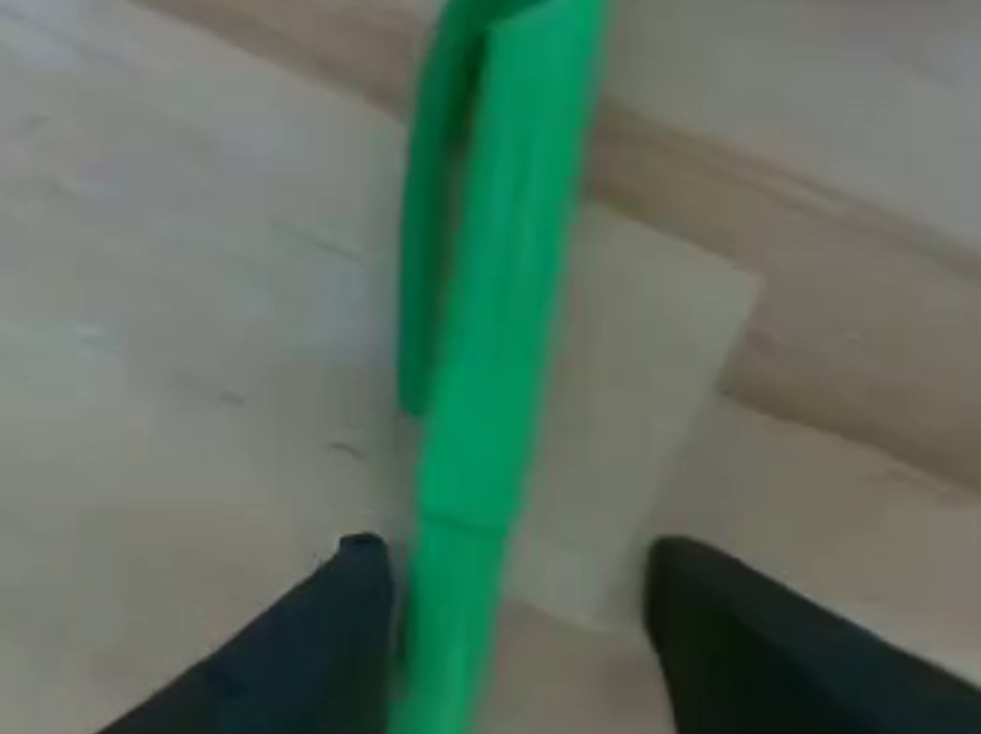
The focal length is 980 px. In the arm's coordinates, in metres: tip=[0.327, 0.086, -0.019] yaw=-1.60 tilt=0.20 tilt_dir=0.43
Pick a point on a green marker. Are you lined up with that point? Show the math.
Green marker: at (490, 338)
Where the gripper would land: (550, 594)
Error right in the image ≈ -0.007 m
Error up in the image ≈ 0.031 m
Image right, in the arm's axes = (cos(yaw), sin(yaw)) = (cos(-1.60), sin(-1.60)) = (-0.029, -1.000)
Image up, in the arm's axes = (-sin(yaw), cos(yaw)) = (1.000, -0.029)
Move = error right × image right + error up × image up = -0.007 × (-0.029, -1.000) + 0.031 × (1.000, -0.029) = (0.031, 0.006) m
Goal = tip + move = (0.327, 0.086) + (0.031, 0.006) = (0.358, 0.092) m
Distance to move = √(0.031² + 0.006²) = 0.032 m
Lined up (within 0.02 m)? 0.032 ≥ 0.02, so no
